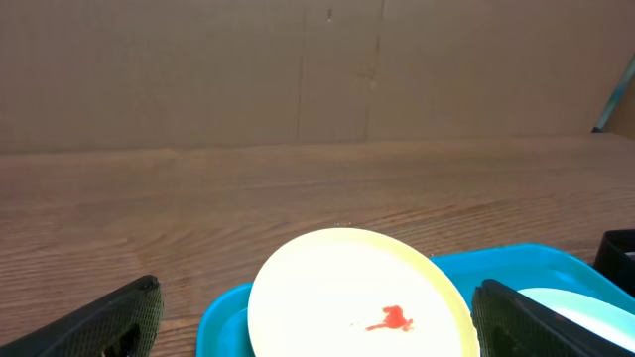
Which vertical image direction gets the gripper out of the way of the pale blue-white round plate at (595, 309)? Up
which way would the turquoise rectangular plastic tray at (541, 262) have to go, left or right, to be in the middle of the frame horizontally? Left
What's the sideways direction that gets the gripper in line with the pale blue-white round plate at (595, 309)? Right
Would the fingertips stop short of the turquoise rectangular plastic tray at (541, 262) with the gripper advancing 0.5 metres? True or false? False
